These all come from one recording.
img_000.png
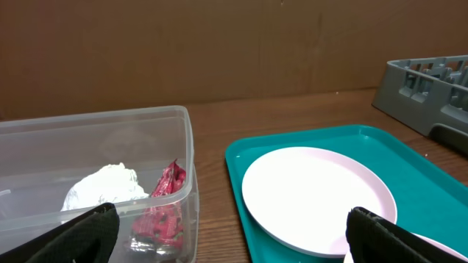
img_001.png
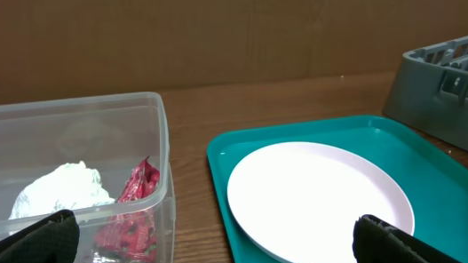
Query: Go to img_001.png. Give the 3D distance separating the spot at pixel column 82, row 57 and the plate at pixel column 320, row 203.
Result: Approximately 493mm.
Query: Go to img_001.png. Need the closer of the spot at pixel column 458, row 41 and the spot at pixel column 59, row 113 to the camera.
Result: The spot at pixel column 59, row 113.
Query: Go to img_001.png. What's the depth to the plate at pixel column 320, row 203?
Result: Approximately 323mm.
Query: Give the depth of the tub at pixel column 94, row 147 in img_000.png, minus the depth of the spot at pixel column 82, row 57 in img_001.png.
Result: -189mm.
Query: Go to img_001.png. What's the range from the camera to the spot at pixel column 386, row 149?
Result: Approximately 418mm.
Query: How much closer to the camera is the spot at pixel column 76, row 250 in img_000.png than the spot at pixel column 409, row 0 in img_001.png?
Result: 542mm.
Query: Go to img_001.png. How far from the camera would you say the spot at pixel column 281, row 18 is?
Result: Approximately 574mm.
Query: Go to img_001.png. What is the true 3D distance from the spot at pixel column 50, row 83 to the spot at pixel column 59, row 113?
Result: Approximately 295mm.
